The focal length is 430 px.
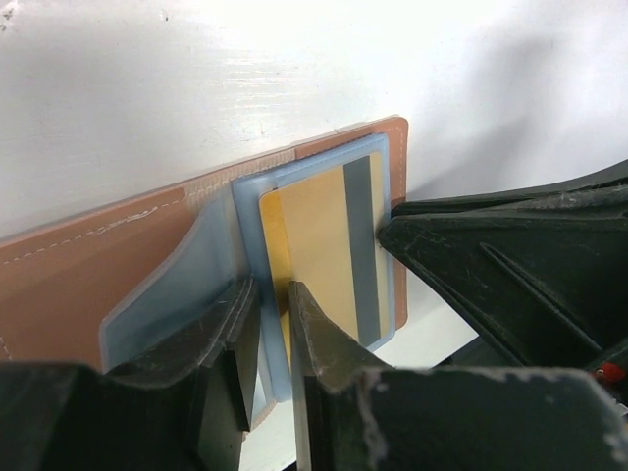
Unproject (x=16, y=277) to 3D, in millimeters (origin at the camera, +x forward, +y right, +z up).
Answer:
(100, -74, -10)

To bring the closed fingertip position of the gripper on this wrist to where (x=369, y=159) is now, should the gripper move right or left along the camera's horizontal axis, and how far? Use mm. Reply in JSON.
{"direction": "right", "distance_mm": 36}

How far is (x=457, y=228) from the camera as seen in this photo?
0.513ft

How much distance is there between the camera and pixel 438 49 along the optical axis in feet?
0.59

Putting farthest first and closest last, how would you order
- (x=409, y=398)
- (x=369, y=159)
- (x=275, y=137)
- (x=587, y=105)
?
(x=587, y=105) → (x=369, y=159) → (x=275, y=137) → (x=409, y=398)

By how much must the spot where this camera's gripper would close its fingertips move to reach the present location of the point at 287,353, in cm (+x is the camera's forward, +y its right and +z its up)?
(1.9, 0.4, -2.8)

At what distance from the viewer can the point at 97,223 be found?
110 mm

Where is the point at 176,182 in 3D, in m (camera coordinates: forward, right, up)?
(0.121, -0.040, 0.016)

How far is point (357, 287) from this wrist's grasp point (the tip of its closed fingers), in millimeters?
48

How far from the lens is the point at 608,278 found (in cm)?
14.4

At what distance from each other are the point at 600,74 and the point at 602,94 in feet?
0.06

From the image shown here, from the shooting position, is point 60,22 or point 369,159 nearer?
point 60,22

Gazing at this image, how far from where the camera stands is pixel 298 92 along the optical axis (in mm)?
140

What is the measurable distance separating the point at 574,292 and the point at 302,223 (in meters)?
0.10

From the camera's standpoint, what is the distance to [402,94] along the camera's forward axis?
0.567 feet

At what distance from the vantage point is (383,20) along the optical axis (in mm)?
154

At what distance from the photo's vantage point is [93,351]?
0.12 metres

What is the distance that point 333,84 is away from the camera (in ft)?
0.49

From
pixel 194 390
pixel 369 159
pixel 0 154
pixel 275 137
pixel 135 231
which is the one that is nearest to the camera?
pixel 194 390

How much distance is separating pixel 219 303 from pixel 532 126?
0.22 m

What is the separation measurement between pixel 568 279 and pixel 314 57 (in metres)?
0.11

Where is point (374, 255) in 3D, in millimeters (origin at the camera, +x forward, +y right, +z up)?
(184, 25, -9)

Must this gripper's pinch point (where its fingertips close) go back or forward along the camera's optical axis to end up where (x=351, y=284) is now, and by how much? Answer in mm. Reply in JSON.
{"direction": "forward", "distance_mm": 31}

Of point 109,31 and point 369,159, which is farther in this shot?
point 369,159

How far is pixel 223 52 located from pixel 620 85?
12.72 inches

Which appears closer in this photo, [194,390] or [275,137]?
[194,390]
